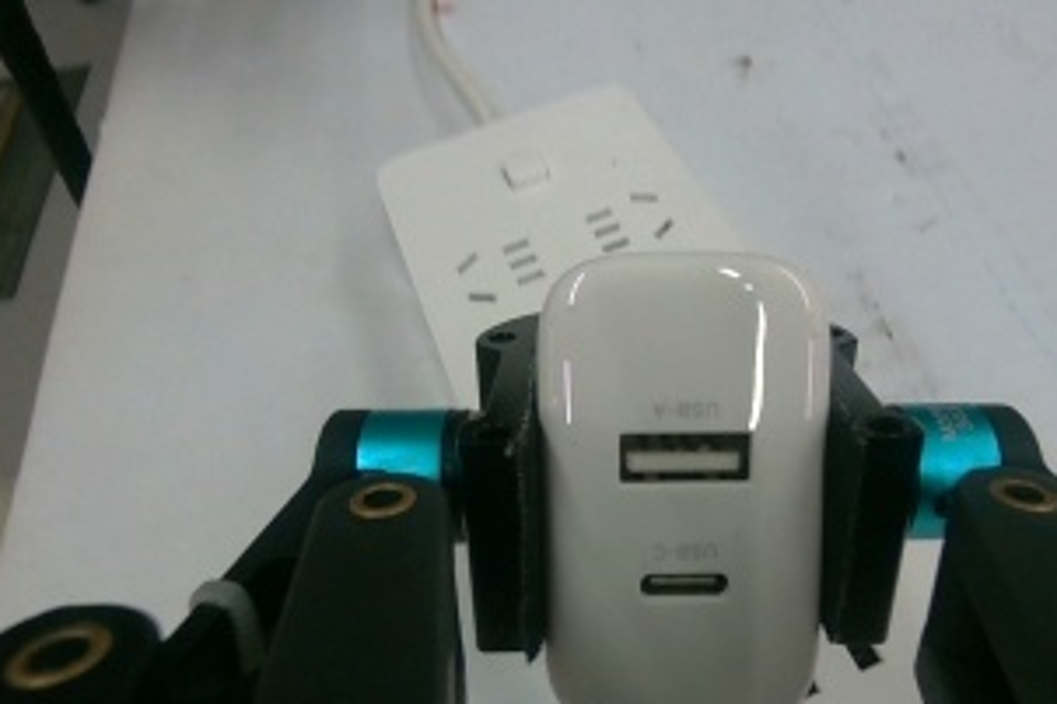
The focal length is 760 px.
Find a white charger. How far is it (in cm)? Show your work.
Location: (684, 337)
Edges: (547, 490), (820, 490)
Span in the image = 820 - 547 = 273 px
True span ≈ 3.3 cm
Depth = focal length · true span / span in the image = 760 · 3.3 / 273 = 9.2 cm
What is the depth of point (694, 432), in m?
0.092
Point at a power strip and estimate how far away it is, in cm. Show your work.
Location: (558, 187)
Edges: (417, 293), (666, 144)
Span in the image = √((666 - 417)² + (293 - 144)²) = 290 px
True span ≈ 8.8 cm
Depth = focal length · true span / span in the image = 760 · 8.8 / 290 = 23.1 cm
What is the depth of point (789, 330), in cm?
9.1
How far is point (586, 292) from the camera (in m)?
0.092
